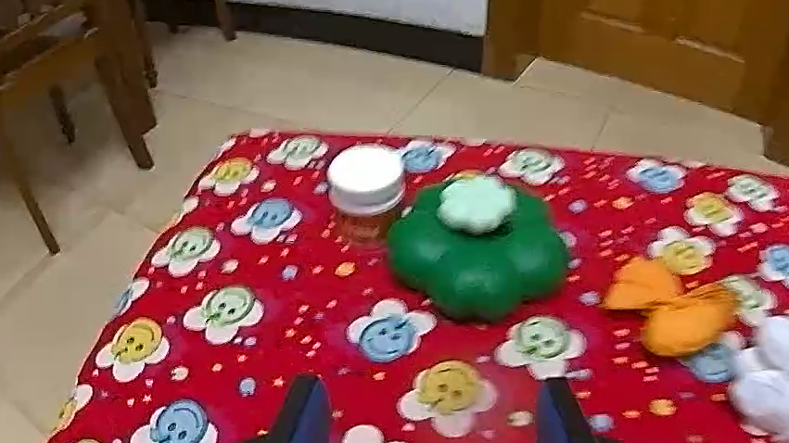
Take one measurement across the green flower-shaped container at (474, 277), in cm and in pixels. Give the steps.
True size ≈ 9.3 cm
Opposite edges: (388, 248), (568, 259)
Size in the image = √((568 - 388)² + (259 - 248)²) = 180 px
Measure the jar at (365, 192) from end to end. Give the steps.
True size ≈ 5.5 cm
Opposite edges: (363, 144), (368, 244)
Size in the image = √((368 - 363)² + (244 - 144)²) = 100 px
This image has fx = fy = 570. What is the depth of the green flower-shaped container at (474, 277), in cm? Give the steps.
Depth = focal length · true size / size in the image = 570 · 9.3 / 180 = 29.4 cm
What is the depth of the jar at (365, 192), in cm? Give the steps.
Depth = focal length · true size / size in the image = 570 · 5.5 / 100 = 31.4 cm
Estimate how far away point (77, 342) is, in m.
0.936
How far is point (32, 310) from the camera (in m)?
0.982
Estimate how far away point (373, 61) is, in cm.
177.0
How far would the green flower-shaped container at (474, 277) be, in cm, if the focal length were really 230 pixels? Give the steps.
Depth = focal length · true size / size in the image = 230 · 9.3 / 180 = 11.9 cm
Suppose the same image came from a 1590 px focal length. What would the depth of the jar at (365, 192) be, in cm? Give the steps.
Depth = focal length · true size / size in the image = 1590 · 5.5 / 100 = 87.5 cm
